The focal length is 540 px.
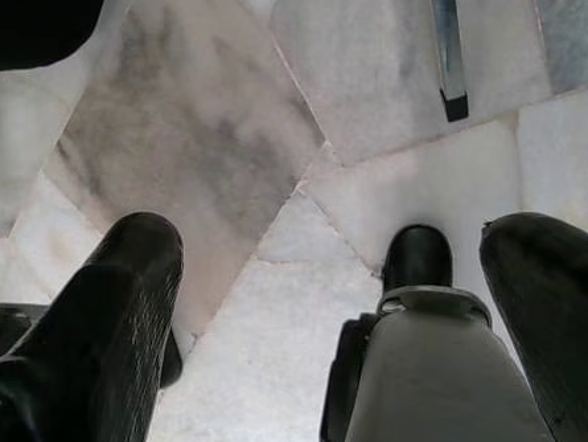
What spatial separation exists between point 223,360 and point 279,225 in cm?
18.6

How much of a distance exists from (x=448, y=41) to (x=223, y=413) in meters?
0.504

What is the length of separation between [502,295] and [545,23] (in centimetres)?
56.8

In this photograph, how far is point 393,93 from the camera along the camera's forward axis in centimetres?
60.6

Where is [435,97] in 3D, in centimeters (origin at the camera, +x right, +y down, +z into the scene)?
(15.6, -13.7, 59.9)

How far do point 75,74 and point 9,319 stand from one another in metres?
0.405

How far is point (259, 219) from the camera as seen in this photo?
65.0 cm

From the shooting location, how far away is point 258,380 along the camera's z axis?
2.190 ft

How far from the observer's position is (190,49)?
0.649 m

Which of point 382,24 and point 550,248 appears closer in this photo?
point 550,248

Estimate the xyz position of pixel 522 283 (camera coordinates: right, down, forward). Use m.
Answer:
(0.037, 0.010, 0.092)

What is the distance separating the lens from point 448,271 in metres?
0.597

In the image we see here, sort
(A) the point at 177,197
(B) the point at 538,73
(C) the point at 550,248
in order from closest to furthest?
(C) the point at 550,248 → (B) the point at 538,73 → (A) the point at 177,197

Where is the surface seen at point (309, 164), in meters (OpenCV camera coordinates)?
(0.018, -0.067, 0.632)

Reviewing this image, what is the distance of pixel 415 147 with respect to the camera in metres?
0.608

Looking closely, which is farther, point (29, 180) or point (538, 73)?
point (29, 180)

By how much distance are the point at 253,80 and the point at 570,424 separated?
596 millimetres

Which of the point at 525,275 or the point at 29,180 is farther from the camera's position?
the point at 29,180

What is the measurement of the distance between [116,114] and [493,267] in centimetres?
65.2

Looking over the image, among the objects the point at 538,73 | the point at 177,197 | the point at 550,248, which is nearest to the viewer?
the point at 550,248

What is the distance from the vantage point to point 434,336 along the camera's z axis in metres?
0.235

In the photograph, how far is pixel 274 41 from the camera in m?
0.627

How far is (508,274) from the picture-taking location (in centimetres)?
9.7
